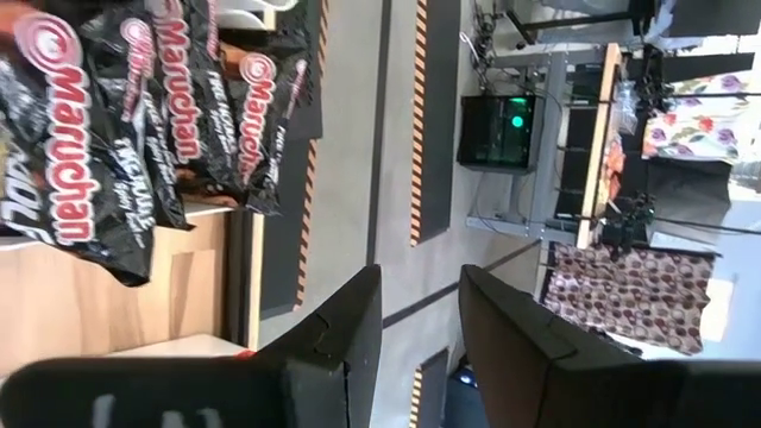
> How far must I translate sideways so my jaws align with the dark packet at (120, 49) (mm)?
left: 122 millimeters
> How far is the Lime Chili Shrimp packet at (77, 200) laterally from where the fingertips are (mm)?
left: 154 millimeters
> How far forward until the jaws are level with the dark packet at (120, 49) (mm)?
78 millimeters
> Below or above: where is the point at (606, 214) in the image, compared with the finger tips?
above
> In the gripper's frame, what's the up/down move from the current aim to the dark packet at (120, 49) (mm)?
up: 65 millimeters
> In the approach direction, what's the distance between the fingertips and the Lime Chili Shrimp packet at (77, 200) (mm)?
71 millimeters
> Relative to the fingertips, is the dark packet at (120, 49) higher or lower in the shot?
higher
